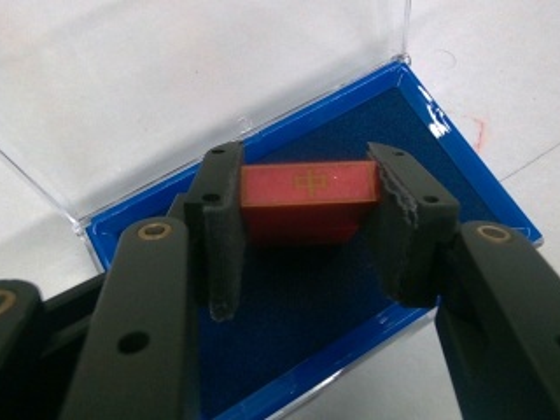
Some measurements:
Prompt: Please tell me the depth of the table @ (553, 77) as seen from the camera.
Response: 16.5 centimeters.

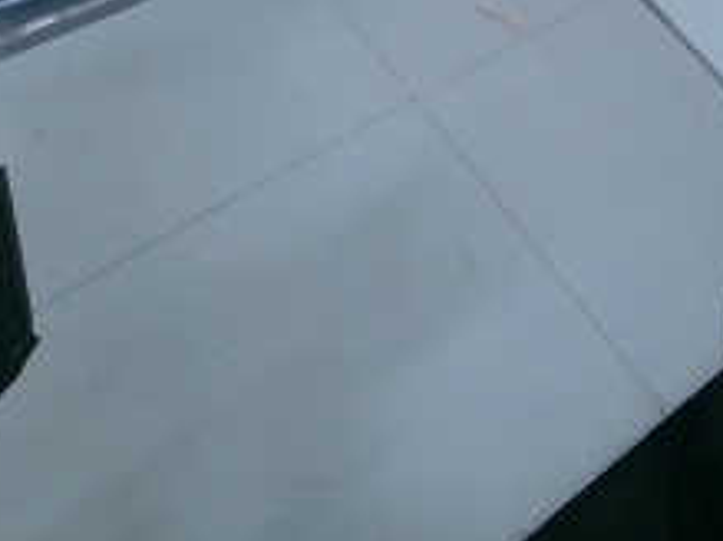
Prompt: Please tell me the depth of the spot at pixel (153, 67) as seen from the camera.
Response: 19.3 centimeters.

